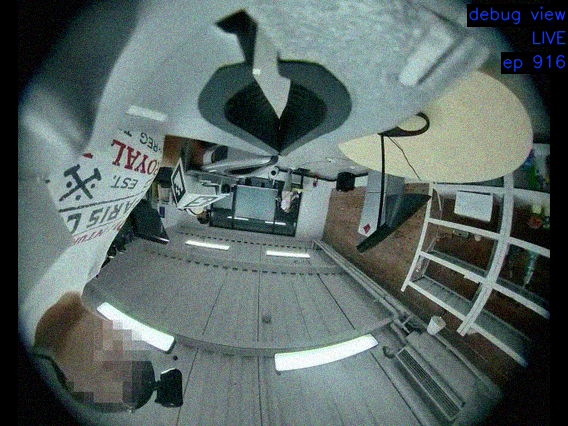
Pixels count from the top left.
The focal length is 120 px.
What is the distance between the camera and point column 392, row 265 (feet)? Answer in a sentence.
I'd say 6.3 ft.
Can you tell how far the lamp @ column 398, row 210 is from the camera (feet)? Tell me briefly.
1.0 ft or so.
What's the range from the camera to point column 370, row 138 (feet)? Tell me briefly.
Somewhere near 1.5 ft.
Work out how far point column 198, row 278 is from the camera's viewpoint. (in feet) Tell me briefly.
Close to 6.7 ft.
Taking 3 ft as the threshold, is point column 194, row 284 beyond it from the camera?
yes
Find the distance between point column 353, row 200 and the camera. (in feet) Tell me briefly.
Approximately 11.2 ft.
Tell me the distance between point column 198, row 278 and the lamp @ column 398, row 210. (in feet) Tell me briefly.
Around 9.8 ft.
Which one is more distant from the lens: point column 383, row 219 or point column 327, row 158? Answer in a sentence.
Point column 327, row 158 is farther.
